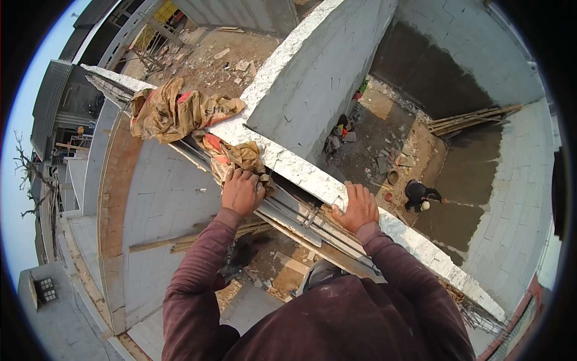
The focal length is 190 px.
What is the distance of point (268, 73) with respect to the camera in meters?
0.500

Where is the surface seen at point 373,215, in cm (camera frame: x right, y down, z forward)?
(23.2, 5.6, 44.4)

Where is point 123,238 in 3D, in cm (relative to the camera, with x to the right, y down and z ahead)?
(-144.0, 39.5, 115.4)

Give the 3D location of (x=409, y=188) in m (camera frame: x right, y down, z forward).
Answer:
(3.050, -0.130, 3.756)

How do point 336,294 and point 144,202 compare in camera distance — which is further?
point 144,202

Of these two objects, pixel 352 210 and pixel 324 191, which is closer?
pixel 352 210

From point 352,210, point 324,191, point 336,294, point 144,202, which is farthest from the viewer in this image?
point 144,202

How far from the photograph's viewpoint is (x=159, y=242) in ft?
5.699

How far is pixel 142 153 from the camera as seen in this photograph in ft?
3.311

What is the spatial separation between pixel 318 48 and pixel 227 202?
68.6 cm

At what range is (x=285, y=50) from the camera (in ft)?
1.593

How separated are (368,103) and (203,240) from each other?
17.292 feet

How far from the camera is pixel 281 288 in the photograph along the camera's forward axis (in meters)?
4.829

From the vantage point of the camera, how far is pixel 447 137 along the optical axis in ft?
12.019

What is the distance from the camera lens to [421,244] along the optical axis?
0.439 meters

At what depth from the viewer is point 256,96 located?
0.513m

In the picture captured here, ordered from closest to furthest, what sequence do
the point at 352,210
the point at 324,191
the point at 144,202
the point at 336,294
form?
the point at 336,294 → the point at 352,210 → the point at 324,191 → the point at 144,202

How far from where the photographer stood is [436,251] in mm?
428

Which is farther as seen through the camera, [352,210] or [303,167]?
[303,167]

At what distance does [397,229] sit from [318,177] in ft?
0.928

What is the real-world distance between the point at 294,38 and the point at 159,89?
0.585 meters

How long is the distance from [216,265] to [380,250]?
0.372 m

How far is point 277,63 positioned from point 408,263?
2.165ft
